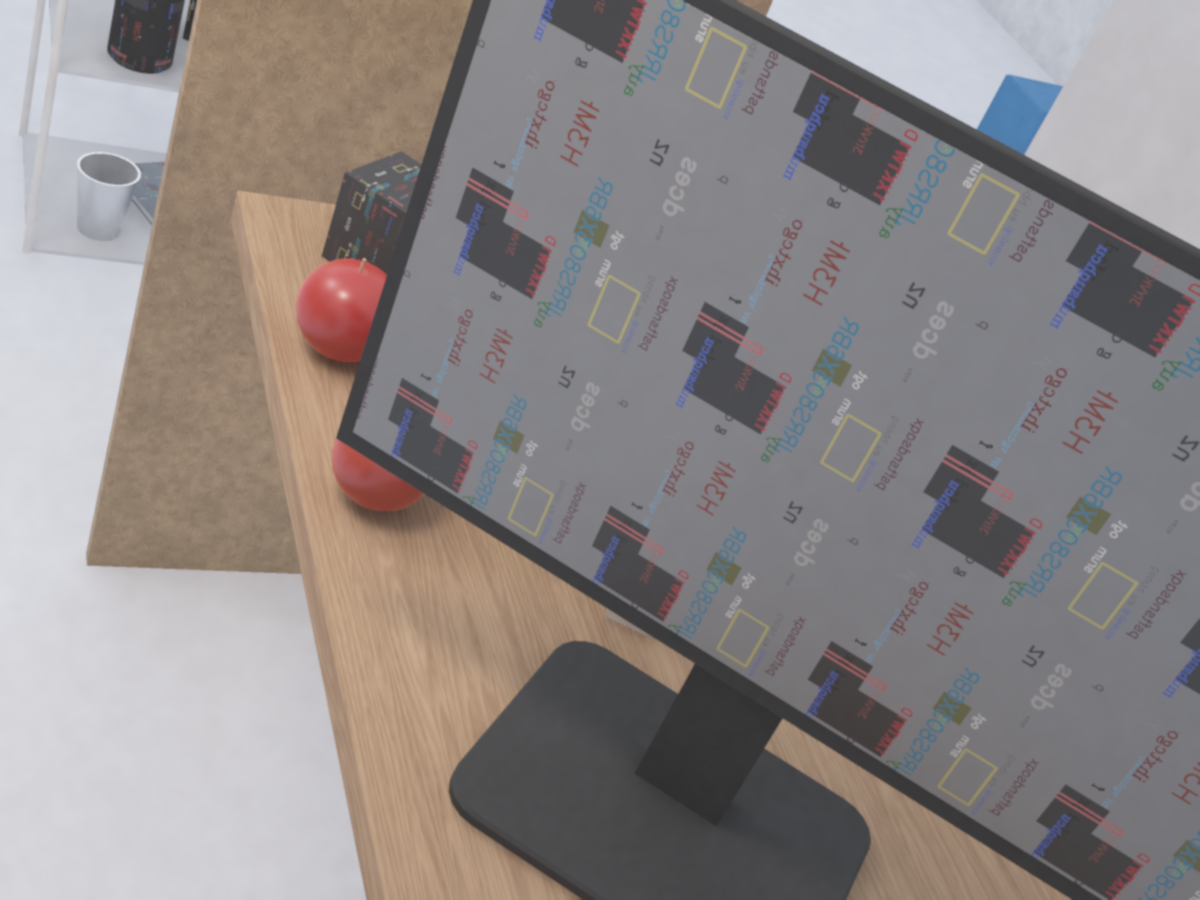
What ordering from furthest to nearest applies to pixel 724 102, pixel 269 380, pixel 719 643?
pixel 269 380
pixel 719 643
pixel 724 102

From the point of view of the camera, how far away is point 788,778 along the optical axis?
3.077ft

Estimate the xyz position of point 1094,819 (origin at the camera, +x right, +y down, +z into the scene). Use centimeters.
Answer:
(24.1, 18.0, 76.5)

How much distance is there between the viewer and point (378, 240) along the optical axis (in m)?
1.18

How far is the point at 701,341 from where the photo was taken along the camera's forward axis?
0.74 meters

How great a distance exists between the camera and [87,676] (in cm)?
169.3

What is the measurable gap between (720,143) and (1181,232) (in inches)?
28.51

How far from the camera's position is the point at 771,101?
677 millimetres

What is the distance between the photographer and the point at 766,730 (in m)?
0.84

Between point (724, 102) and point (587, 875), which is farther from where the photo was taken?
point (587, 875)

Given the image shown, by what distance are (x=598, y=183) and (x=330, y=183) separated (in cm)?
88.5

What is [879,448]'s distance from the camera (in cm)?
72.8

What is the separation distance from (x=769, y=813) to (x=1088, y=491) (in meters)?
0.31

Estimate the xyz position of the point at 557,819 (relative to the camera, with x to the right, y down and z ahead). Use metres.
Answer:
(-0.023, 0.201, 0.854)

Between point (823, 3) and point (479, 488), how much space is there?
3670mm

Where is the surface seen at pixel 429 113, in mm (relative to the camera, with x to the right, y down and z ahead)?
(-168, -331, 1541)

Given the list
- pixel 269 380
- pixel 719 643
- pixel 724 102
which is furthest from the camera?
pixel 269 380

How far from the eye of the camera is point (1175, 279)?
636 mm

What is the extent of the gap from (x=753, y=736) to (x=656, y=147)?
328 millimetres

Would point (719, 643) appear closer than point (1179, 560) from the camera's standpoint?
No

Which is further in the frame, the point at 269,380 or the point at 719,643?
the point at 269,380

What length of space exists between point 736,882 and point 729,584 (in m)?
0.18

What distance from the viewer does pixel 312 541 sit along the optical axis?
3.184 feet
